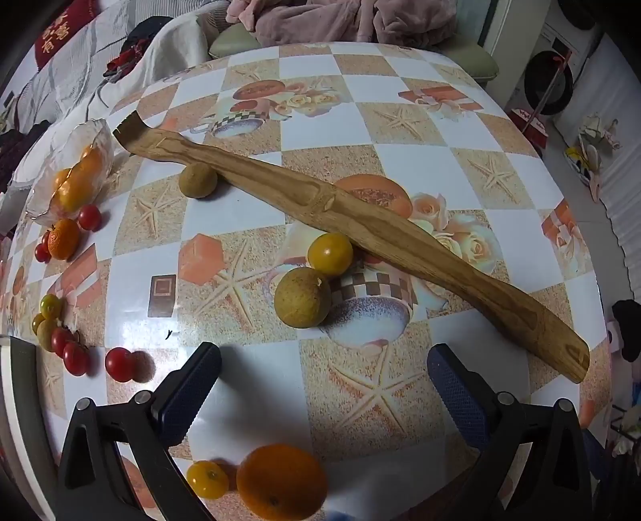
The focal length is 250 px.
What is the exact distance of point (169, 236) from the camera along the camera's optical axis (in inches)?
5.32

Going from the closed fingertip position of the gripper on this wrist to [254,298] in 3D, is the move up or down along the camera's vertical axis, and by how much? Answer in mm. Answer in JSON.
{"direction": "up", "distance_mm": 22}

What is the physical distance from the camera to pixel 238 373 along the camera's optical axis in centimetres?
10.9

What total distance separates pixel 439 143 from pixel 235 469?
0.26 meters

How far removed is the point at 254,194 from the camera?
0.14 meters

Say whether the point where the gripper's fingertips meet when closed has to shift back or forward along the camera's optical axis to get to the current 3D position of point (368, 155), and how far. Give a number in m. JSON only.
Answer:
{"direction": "forward", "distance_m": 0.026}

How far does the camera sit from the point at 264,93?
7.44 inches

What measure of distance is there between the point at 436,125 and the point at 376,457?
24.4cm

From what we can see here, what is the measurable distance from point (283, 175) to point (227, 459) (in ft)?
0.53

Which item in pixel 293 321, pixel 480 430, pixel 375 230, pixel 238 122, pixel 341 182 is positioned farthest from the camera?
pixel 238 122

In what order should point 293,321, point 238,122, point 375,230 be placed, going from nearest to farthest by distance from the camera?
point 293,321
point 375,230
point 238,122

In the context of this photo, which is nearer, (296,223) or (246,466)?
(246,466)

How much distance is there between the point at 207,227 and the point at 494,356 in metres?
0.18

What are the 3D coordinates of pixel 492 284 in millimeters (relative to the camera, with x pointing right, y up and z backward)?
(93, -6, -113)

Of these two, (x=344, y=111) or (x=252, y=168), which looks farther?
(x=344, y=111)

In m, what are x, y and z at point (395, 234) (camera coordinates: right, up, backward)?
(0.038, 0.020, -0.123)

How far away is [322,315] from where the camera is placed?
0.338 ft

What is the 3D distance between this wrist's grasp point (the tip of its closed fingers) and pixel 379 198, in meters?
0.09

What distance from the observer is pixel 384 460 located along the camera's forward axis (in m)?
0.09

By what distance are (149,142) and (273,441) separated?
0.830 ft

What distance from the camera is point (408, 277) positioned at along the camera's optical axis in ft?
0.41

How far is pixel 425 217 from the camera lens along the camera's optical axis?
139 mm

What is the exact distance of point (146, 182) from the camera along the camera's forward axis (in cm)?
15.4

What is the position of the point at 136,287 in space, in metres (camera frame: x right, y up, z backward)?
(-0.118, -0.009, -0.123)

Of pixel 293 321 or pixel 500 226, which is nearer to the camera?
pixel 293 321

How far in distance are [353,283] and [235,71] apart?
0.29 m

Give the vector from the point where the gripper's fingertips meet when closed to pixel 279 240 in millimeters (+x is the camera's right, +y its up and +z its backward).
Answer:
(-23, 53, -3)
